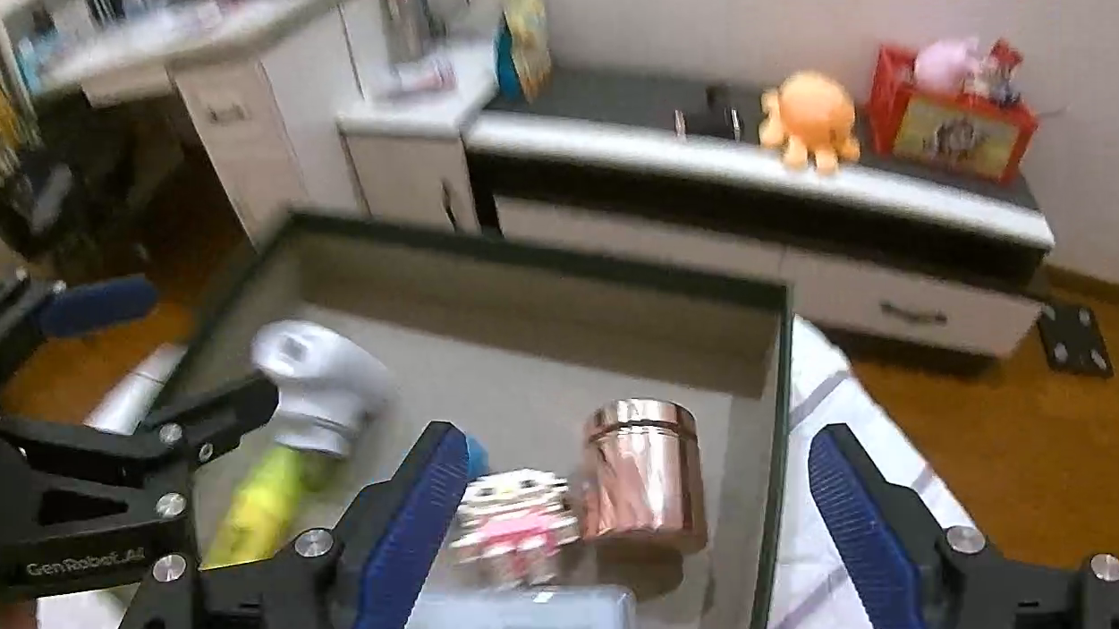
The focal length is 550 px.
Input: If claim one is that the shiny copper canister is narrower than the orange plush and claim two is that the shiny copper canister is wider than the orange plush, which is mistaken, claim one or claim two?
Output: claim two
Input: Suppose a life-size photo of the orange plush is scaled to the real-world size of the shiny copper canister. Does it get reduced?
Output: yes
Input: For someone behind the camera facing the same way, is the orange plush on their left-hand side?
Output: no
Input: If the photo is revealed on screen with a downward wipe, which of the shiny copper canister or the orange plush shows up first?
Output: the orange plush
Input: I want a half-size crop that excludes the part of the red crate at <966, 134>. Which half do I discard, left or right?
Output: right
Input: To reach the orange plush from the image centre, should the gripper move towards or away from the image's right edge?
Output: towards
